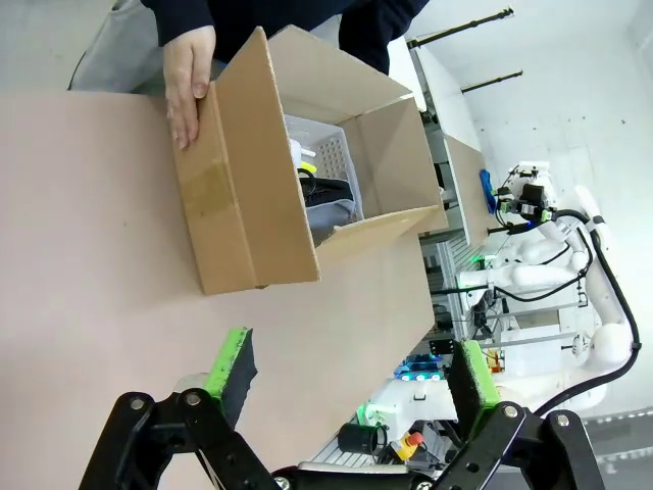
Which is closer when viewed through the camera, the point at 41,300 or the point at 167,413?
the point at 167,413

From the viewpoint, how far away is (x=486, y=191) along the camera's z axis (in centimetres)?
226.4

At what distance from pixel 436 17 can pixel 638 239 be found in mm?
2440

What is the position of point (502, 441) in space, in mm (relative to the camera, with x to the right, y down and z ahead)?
(44, 48, 78)

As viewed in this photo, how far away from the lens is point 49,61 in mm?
968

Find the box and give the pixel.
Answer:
(250, 204)

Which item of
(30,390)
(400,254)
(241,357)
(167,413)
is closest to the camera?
(167,413)

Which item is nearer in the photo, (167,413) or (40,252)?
(167,413)

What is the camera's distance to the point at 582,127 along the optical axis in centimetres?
246.8

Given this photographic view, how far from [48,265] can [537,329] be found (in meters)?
2.16

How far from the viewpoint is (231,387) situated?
11.0 centimetres

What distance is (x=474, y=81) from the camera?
2.86 metres

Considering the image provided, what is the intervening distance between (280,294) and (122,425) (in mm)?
502

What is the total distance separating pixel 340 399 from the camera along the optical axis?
659 mm

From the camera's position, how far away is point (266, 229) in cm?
36.5

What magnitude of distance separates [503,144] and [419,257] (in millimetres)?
2420

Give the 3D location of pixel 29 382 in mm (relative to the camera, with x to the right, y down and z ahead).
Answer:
(-293, 130, 262)

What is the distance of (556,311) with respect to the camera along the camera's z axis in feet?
7.89
